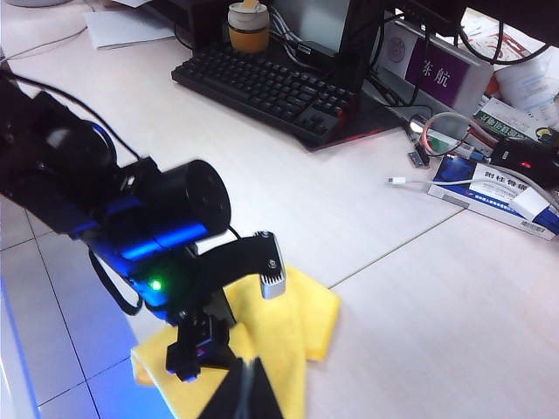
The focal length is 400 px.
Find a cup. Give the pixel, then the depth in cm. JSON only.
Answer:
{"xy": [248, 25], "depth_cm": 80.2}

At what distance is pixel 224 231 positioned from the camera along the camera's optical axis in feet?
1.014

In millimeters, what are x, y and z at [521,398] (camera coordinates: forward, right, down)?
(425, 254, 204)

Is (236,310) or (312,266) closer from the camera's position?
(236,310)

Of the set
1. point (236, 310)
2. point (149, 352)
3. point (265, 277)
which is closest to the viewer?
point (265, 277)

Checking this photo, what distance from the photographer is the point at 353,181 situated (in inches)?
25.53

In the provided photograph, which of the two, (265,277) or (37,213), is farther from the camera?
(265,277)

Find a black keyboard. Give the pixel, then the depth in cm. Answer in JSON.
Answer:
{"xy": [271, 86], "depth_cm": 74.6}

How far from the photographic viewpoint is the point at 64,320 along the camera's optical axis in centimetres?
127.2

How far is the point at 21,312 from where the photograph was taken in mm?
1282

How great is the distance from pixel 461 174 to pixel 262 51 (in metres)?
0.488

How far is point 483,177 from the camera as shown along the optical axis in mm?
640

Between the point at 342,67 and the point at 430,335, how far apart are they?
508 millimetres

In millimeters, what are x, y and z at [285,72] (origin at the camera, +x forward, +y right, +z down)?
(773, 1, -265)

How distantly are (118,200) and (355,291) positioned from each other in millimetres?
323

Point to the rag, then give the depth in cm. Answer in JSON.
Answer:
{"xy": [305, 323], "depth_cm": 45.1}

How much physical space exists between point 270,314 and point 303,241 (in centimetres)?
13.5

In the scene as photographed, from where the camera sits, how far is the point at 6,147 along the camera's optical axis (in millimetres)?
245

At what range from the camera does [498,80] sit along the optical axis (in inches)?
27.99

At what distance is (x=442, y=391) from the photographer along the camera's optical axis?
0.425 m
